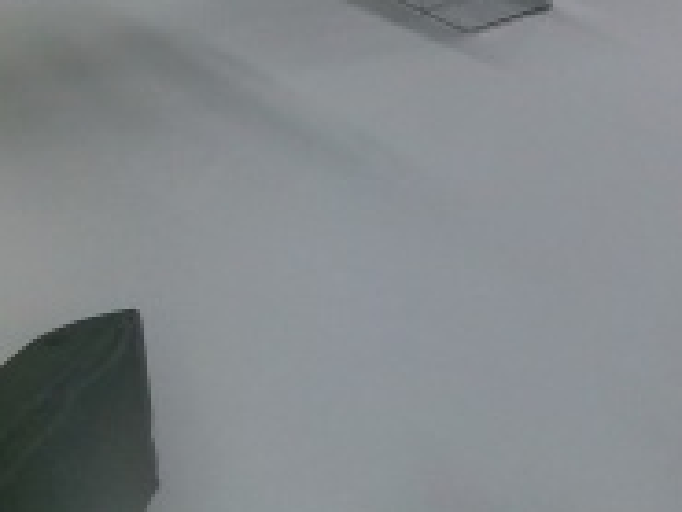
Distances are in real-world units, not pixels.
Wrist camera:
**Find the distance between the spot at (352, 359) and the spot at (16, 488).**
The distance is about 6.3 inches.

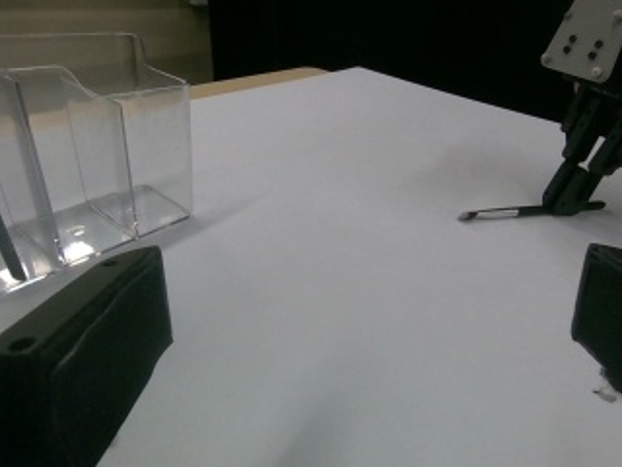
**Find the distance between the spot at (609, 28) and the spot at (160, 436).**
The distance is about 13.0 inches.

